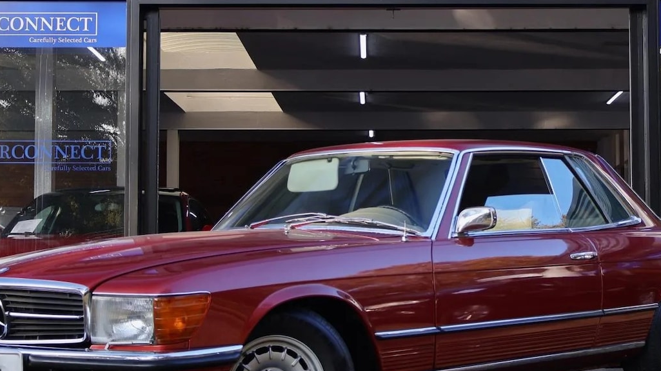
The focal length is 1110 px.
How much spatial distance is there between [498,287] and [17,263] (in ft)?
7.49

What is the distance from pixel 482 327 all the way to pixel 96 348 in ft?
6.35

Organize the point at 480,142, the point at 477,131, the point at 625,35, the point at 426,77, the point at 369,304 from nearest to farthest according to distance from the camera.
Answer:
the point at 369,304 → the point at 480,142 → the point at 625,35 → the point at 426,77 → the point at 477,131

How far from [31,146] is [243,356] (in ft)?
14.6

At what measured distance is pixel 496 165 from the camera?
601cm

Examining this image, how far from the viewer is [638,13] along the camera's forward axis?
8552mm

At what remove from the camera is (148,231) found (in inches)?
333

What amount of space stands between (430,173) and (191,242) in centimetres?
135

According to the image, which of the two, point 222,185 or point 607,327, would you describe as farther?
point 222,185

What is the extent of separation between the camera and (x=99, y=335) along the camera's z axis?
447 cm

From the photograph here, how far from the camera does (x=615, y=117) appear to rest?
79.4 feet

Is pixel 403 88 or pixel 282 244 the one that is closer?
pixel 282 244

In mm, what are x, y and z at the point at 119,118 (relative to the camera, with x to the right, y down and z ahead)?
(-1600, -510, 8555)

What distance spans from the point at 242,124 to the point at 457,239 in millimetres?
19682

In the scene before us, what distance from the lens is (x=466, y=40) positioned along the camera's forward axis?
59.1 ft

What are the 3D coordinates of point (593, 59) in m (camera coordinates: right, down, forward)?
(4.73, -2.26, 19.80)

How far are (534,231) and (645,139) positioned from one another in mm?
2950

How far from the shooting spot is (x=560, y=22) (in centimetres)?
1288

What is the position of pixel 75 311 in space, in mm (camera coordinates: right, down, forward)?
(-1019, 506, 4523)

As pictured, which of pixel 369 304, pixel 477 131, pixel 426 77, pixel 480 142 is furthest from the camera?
pixel 477 131

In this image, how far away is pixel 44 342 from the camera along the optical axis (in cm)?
458

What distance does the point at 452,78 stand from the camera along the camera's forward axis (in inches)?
840

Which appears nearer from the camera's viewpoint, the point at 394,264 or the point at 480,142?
the point at 394,264
